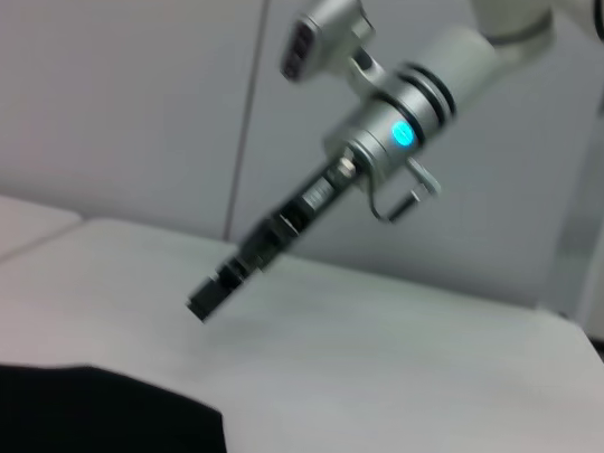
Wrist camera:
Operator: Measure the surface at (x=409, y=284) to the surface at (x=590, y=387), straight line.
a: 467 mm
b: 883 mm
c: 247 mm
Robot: c: 247 mm
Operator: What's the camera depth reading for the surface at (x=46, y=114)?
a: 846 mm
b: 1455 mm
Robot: a: 846 mm
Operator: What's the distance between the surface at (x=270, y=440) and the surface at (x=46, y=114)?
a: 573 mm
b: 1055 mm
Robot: a: 573 mm
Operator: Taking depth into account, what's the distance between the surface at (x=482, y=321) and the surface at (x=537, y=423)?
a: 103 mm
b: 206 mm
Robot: b: 206 mm
